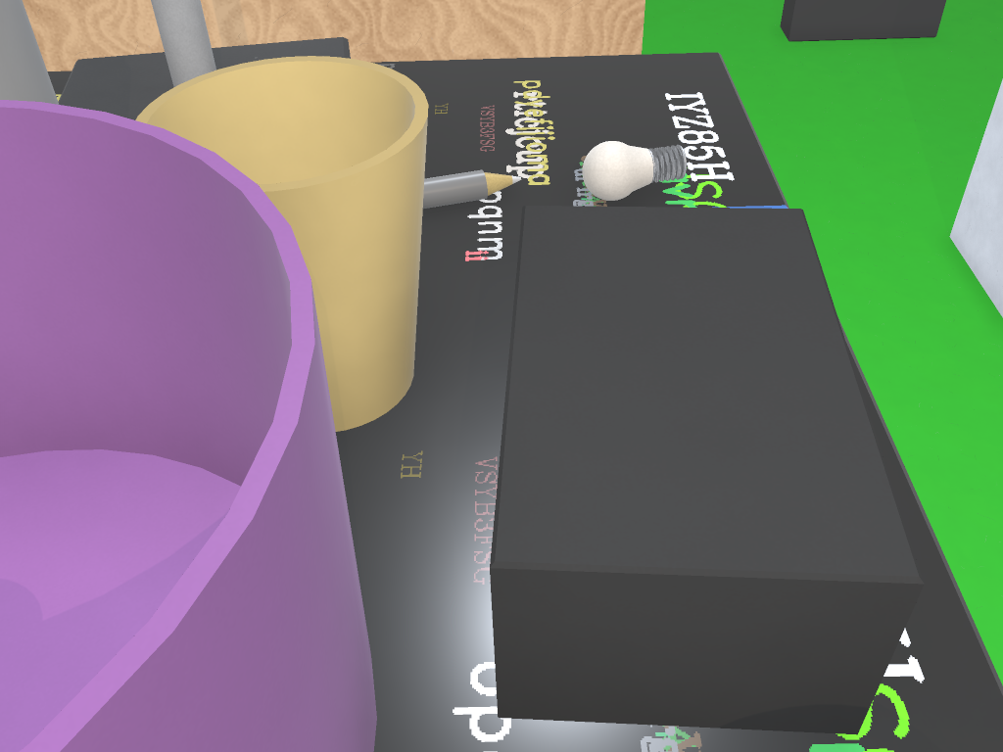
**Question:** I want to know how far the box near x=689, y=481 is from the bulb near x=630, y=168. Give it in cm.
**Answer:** ~17.4 centimeters

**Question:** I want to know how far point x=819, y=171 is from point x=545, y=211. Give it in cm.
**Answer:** ~208.6 centimeters

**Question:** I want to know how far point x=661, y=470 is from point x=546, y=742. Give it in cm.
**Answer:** ~5.9 centimeters

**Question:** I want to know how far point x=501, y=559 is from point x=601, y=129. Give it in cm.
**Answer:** ~25.1 centimeters

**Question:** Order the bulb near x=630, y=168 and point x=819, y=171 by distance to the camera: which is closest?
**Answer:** The bulb near x=630, y=168

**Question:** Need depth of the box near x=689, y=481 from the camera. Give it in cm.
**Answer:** ~16.6 centimeters

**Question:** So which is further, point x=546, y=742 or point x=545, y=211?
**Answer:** Point x=545, y=211

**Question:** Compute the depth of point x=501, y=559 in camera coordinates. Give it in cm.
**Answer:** ~15.5 centimeters

